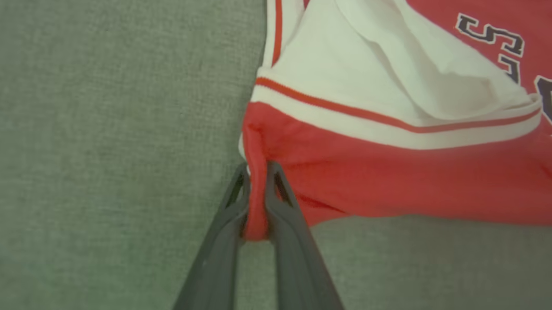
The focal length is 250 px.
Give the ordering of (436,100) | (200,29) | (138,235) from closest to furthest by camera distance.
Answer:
1. (138,235)
2. (200,29)
3. (436,100)

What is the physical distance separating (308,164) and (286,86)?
41 millimetres

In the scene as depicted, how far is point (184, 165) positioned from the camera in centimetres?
10.9

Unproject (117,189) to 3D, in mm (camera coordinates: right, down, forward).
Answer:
(-67, 15, 99)

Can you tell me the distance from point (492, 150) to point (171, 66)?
7.10 inches

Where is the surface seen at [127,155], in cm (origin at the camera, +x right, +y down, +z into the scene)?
(-6.4, 0.0, 10.3)

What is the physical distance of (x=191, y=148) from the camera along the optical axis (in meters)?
0.11

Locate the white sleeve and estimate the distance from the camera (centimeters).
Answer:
(363,69), 14.5 centimeters

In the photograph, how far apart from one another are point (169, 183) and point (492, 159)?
177 millimetres

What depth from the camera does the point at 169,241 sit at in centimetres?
10.2

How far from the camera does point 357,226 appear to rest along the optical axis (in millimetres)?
131

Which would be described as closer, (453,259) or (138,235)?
(138,235)

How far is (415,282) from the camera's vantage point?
0.14m

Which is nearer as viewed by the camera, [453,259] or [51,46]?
[51,46]

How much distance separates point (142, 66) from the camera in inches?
4.38

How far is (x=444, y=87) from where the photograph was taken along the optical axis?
0.488ft

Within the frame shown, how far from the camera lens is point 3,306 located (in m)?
0.08

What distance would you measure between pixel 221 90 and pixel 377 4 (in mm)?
107
